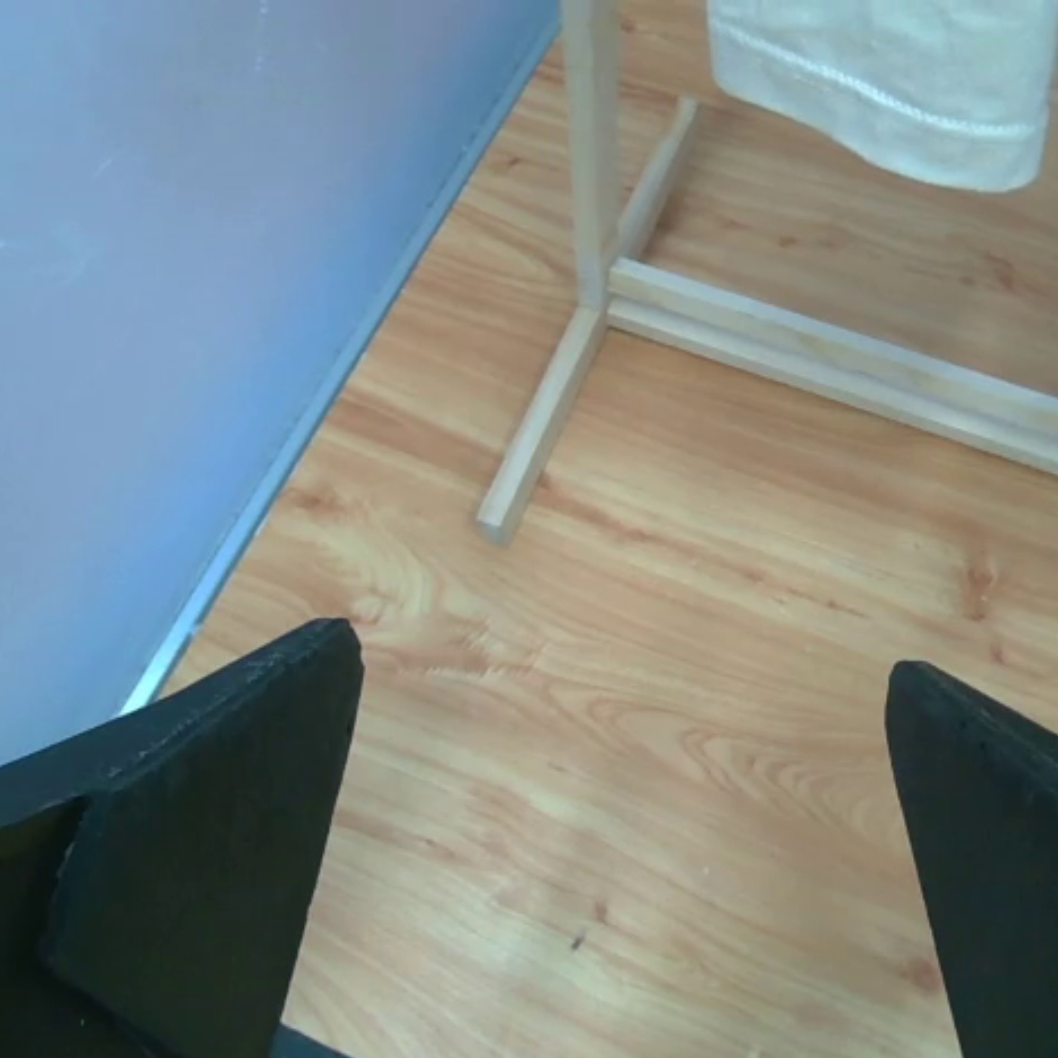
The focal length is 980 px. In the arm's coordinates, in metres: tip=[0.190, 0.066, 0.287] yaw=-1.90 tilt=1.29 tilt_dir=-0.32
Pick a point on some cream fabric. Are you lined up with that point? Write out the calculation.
Cream fabric: pixel (914, 77)
Going straight down, the gripper lands at: (624, 870)
Gap right in the image ≈ 0.066 m
Gap up in the image ≈ 0.145 m
Image right, in the arm's axes = (cos(yaw), sin(yaw)) = (cos(-1.90), sin(-1.90)) = (-0.323, -0.946)
Image up, in the arm's axes = (-sin(yaw), cos(yaw)) = (0.946, -0.323)
Move = gap right * image right + gap up * image up = 0.066 * (-0.323, -0.946) + 0.145 * (0.946, -0.323) = (0.116, -0.109) m
Goal = tip + move = (0.190, 0.066) + (0.116, -0.109) = (0.306, -0.043) m
Distance to move = sqrt(0.116^2 + (-0.109)^2) = 0.159 m
Lined up (within 0.02 m)? 0.159 >= 0.02, so no
